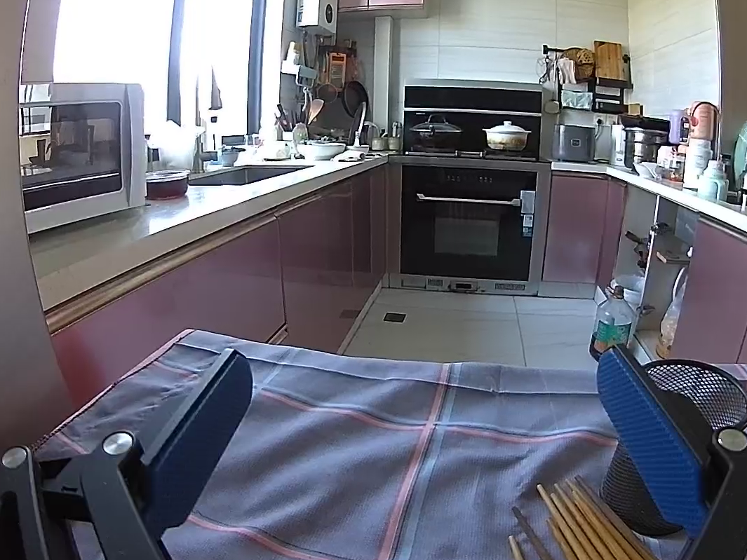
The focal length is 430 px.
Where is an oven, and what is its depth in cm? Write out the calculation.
Location: (468, 220)
Edges: (390, 221), (544, 228)
Span in the image = √((544 - 390)² + (228 - 221)²) = 154 px
Actual span ≈ 87.2 cm
Distance from the camera = focal length × actual span / span in the image = 430 × 87.2 / 154 = 243.5 cm
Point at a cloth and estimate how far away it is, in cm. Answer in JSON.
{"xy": [344, 549], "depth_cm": 20.7}
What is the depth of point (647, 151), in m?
1.916
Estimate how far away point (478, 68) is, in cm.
273.3
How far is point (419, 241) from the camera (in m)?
2.488
